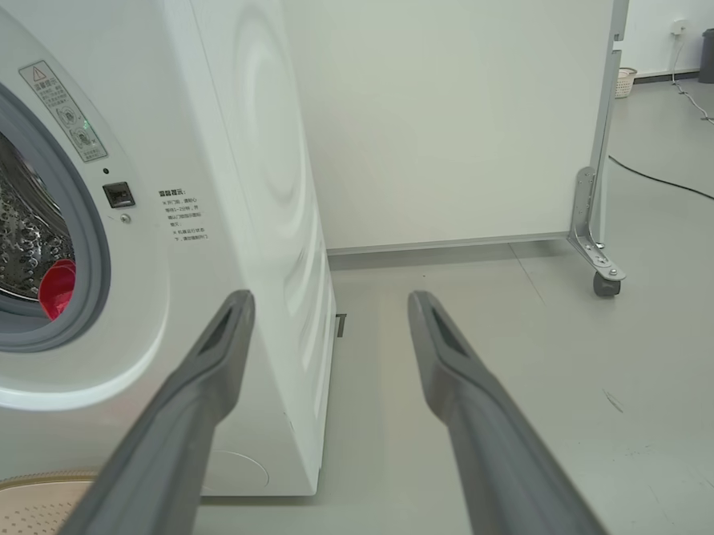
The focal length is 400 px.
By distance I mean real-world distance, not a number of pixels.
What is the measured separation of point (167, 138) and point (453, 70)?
635 mm

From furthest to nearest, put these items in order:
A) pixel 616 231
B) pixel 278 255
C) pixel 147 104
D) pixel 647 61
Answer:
pixel 647 61 → pixel 616 231 → pixel 278 255 → pixel 147 104

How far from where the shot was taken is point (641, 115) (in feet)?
6.056

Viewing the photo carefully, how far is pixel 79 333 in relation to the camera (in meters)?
0.379

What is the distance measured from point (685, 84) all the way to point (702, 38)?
0.451m

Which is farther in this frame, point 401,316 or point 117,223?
point 401,316

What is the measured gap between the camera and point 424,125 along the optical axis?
0.799 metres

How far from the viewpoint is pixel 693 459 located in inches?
20.83

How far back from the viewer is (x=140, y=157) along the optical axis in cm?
26.6

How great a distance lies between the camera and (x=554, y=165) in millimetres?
841

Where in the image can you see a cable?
(708, 195)

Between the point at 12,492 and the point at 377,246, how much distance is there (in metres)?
0.789

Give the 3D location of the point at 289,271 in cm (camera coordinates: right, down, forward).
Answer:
(-8.0, 0.6, 46.6)

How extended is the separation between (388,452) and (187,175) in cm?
48.1

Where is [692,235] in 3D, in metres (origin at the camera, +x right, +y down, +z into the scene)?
(0.797, -0.077, 0.982)

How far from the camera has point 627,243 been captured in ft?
3.218

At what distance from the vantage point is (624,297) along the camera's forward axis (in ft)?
2.702

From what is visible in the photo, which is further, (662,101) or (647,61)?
(647,61)
